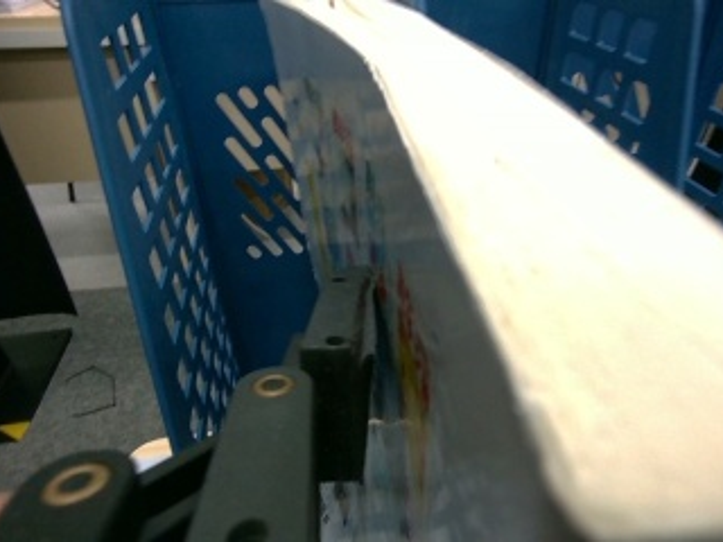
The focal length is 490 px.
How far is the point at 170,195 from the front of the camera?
183 millimetres

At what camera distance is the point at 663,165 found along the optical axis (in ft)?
0.50

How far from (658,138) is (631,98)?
0.02 metres

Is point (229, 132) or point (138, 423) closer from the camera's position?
point (229, 132)

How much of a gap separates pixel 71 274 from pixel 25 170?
1.234ft

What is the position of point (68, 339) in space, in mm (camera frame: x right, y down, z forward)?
(-774, 184, 1350)

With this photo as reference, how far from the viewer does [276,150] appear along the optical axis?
0.749 ft

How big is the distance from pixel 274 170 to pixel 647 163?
0.515ft

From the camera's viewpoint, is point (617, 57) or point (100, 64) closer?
point (100, 64)

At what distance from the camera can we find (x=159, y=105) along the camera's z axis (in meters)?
0.18

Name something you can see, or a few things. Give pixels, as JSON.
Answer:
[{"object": "book", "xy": [593, 283]}]

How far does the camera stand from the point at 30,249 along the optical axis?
112.7cm

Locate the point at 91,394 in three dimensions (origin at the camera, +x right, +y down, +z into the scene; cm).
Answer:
(-64.3, 29.5, 121.2)

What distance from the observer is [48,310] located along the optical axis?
123.1 cm

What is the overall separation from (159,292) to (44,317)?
153.1cm

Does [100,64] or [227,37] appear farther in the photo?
[227,37]

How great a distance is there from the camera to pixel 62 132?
1.32 meters

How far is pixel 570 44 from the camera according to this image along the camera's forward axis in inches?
7.72
